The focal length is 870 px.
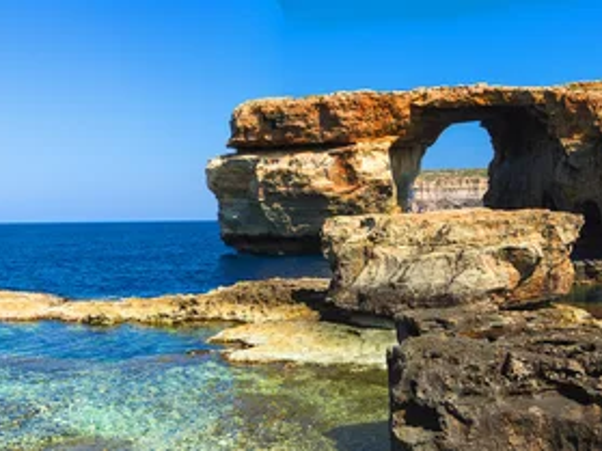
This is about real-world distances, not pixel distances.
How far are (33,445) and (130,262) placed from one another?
6064cm

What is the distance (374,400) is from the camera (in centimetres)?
1768

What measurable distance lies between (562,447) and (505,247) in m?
15.6

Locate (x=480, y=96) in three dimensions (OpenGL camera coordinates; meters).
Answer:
(9.86, 7.20, -49.58)

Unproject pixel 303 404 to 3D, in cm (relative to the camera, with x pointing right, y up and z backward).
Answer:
(3, -359, -1748)

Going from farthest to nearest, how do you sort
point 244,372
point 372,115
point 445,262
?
point 372,115
point 445,262
point 244,372

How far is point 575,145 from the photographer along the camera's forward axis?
154 ft

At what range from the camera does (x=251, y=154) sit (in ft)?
180

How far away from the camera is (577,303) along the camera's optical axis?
31373 millimetres

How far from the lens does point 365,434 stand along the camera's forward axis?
15225 mm

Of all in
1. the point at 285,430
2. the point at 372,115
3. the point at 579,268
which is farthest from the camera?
the point at 372,115

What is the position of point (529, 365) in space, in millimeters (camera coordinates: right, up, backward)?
(3051, -1887, -12074)

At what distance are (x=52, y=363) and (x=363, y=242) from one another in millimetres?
9800

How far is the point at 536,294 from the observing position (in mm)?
27045

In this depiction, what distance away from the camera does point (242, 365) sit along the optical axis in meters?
21.7

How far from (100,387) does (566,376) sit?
1143 centimetres

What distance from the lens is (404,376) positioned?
12.4 meters

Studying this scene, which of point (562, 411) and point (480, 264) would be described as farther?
point (480, 264)

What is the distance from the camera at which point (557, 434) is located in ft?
36.2

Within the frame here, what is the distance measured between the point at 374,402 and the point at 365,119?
35.7m

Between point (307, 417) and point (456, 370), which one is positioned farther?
point (307, 417)

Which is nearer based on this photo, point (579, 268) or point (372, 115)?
point (579, 268)

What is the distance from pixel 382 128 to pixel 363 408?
36831 millimetres
